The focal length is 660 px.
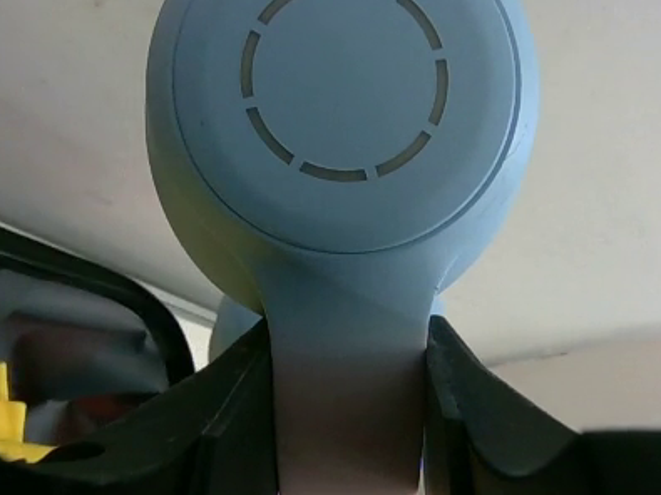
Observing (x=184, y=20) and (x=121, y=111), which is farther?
(x=121, y=111)

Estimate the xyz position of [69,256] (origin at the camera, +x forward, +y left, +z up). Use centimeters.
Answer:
(38.8, 15.0, -0.5)

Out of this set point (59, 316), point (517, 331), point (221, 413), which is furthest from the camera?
point (517, 331)

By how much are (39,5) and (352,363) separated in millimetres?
315

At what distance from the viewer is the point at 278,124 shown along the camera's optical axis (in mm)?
111

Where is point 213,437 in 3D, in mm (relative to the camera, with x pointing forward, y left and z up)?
(86, 15, -25)

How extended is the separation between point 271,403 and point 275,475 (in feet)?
0.06

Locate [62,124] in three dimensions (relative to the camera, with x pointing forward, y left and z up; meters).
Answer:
(0.438, 0.174, 0.080)

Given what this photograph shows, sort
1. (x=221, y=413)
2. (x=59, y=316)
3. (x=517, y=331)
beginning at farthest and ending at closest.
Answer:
(x=517, y=331) > (x=59, y=316) > (x=221, y=413)

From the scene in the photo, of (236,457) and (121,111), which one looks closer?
(236,457)

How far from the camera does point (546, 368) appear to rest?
1.04 meters

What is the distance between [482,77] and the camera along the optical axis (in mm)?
111

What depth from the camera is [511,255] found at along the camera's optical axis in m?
0.67

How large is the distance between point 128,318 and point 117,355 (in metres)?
0.03

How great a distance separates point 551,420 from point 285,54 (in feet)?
0.23

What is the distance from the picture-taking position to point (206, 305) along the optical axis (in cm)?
70.1

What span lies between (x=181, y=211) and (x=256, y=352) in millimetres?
29

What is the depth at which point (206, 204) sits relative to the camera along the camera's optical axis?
0.11 m

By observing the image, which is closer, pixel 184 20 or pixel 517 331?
pixel 184 20

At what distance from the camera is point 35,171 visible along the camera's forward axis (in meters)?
0.48

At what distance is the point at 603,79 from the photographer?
41.3 cm

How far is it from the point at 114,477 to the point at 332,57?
7.6cm

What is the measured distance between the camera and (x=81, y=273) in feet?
1.30
